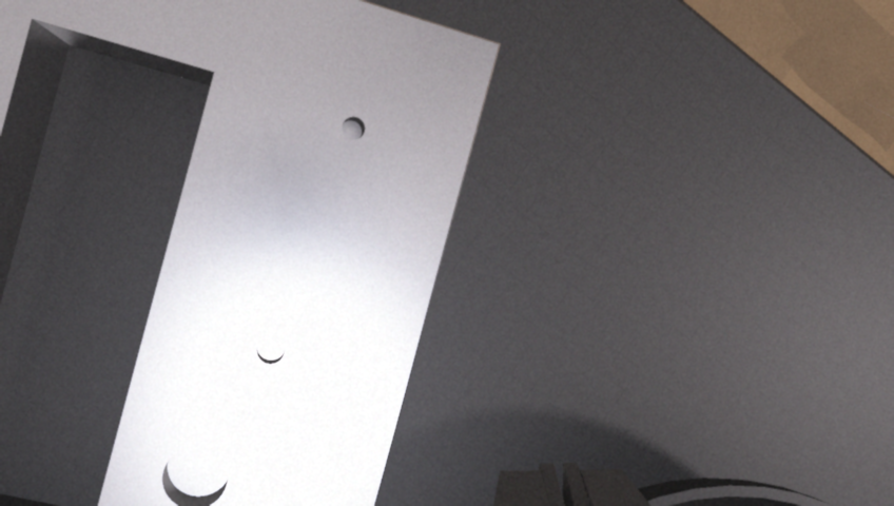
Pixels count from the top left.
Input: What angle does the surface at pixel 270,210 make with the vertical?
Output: Approx. 90°.
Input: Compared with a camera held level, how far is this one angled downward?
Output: Approx. 80°.
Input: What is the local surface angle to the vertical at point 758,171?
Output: Approx. 90°.
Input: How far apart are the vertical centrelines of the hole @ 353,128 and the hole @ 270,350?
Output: Approx. 6 cm.
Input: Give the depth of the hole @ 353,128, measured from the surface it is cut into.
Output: Approx. 1 cm.
